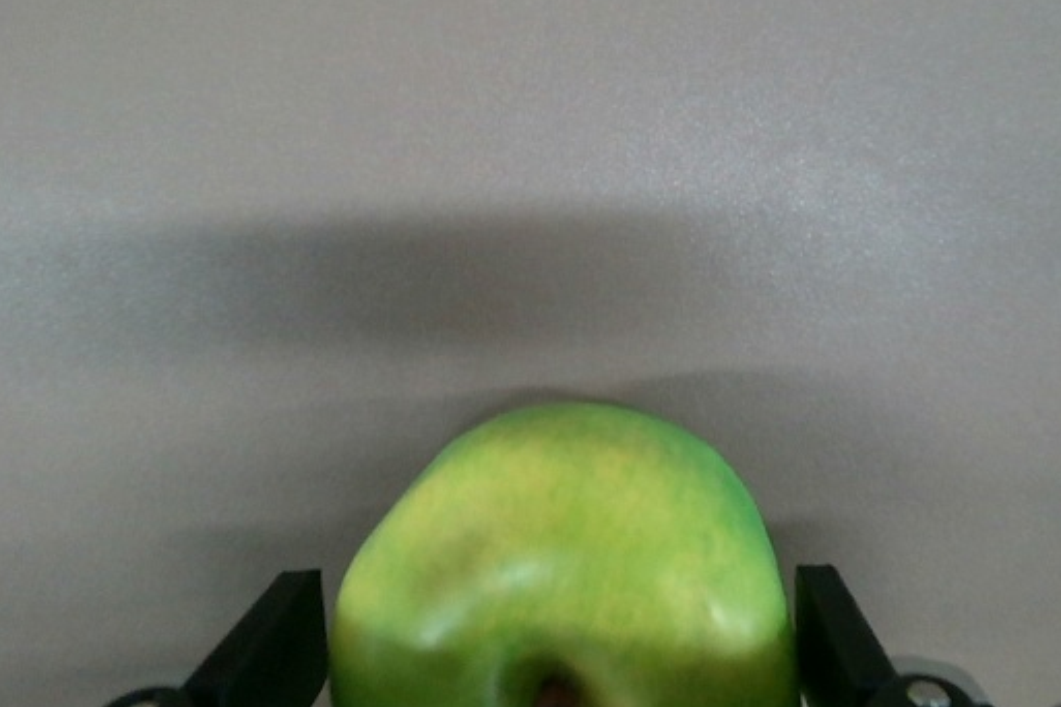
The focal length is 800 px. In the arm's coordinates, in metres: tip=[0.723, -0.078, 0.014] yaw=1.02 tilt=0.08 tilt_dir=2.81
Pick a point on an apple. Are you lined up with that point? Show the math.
Apple: at (559, 615)
Where the gripper would land: (560, 583)
Error right in the picture ≈ 0.003 m
Error up in the picture ≈ 0.014 m, after correcting for the viewing angle (in raw pixels, the point is below the landing spot)
Picture right, in the arm's axes = (cos(yaw), sin(yaw)) = (cos(1.02), sin(1.02)) = (0.523, 0.852)
Picture up, in the arm's axes = (-sin(yaw), cos(yaw)) = (-0.852, 0.523)
Move = error right * picture right + error up * picture up = 0.003 * (0.523, 0.852) + 0.014 * (-0.852, 0.523) = (-0.010, 0.010) m
New position = tip + move = (0.723, -0.078) + (-0.010, 0.010) = (0.713, -0.068) m
Length of the move = sqrt((-0.010)^2 + 0.010^2) = 0.014 m
Lined up (within 0.02 m)? 0.014 < 0.02, so yes
